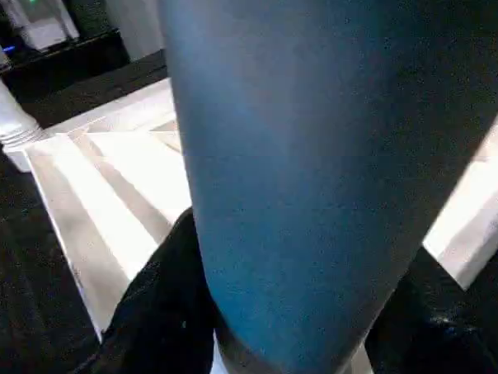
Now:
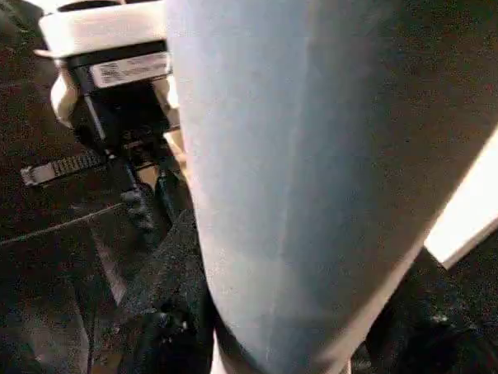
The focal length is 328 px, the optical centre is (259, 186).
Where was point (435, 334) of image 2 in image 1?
on the gripper
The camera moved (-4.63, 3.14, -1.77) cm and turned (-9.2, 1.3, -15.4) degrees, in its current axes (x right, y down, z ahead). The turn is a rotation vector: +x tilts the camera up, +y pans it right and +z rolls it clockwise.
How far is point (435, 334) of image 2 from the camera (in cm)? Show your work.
Same point in image 1: it moves with the camera, so can't triangulate
Estimated depth ≈ 6.5 cm
